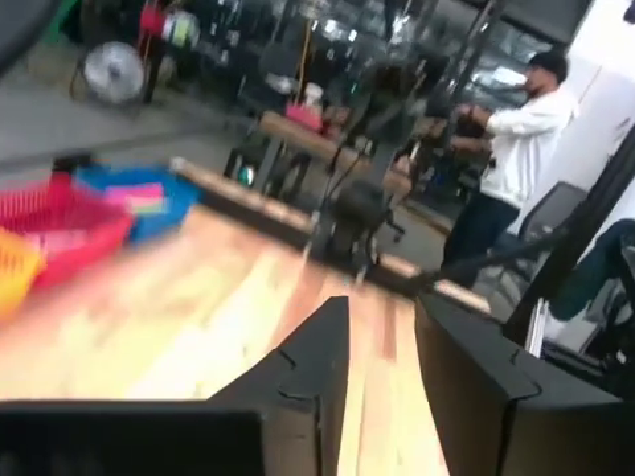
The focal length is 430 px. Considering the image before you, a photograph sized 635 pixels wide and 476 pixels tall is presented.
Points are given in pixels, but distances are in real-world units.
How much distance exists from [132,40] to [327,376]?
4.87 m

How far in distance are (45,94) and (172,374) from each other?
13.983 feet

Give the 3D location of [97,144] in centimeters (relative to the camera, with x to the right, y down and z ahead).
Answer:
(-160.3, -67.9, 323.3)

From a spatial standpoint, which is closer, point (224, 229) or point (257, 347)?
point (257, 347)

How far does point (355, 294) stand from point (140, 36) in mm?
4322

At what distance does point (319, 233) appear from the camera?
832 mm

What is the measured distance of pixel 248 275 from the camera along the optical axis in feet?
2.12

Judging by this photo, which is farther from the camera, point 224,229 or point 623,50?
point 623,50

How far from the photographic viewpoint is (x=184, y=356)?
0.45m

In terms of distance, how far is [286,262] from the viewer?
732mm

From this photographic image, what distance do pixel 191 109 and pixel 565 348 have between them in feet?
14.46

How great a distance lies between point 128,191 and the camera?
682 mm

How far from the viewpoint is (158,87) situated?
4.52m

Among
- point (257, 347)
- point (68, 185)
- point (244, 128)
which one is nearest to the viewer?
point (257, 347)

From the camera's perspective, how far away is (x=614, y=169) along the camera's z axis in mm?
659

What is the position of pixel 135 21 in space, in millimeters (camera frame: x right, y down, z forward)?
(-1704, -2031, 4139)

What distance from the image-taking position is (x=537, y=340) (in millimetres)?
712
